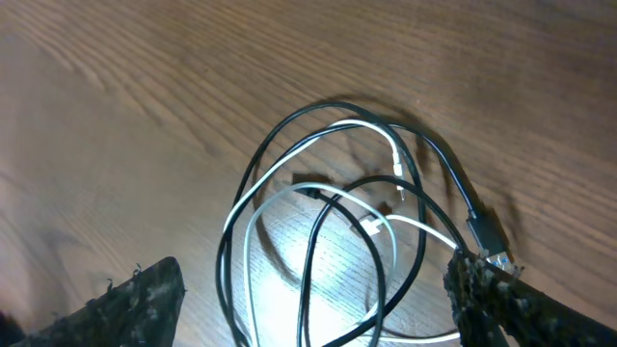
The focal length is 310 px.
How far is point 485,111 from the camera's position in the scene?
8.32 inches

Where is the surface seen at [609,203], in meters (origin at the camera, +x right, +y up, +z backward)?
(0.184, -0.019, -0.188)

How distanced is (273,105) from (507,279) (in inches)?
9.00

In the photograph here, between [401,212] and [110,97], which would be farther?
[110,97]

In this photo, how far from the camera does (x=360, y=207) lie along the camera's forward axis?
0.811 feet

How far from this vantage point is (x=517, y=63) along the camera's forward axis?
0.666 ft

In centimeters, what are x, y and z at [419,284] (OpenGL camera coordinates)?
(8.5, -8.4, -23.2)

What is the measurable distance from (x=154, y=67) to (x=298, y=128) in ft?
0.581

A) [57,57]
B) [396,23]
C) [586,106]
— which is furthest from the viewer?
[57,57]

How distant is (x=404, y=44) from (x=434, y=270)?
0.548 feet

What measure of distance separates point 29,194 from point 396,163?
0.483m

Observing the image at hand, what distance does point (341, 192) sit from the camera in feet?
0.822

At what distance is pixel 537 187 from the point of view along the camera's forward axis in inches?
7.94

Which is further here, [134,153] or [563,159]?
[134,153]

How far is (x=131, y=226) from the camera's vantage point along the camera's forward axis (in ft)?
1.138

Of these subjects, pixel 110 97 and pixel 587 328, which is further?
pixel 110 97

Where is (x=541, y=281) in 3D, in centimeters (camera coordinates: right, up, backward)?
(15.5, -7.2, -20.3)

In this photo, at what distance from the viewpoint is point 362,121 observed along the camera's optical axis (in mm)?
237

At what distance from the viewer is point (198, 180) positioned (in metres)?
0.308

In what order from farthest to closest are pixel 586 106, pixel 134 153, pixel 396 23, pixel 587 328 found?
pixel 134 153
pixel 396 23
pixel 586 106
pixel 587 328

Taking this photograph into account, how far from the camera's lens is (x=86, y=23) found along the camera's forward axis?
0.361 m

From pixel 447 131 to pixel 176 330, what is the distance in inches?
12.80

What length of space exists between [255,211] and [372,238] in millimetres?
106
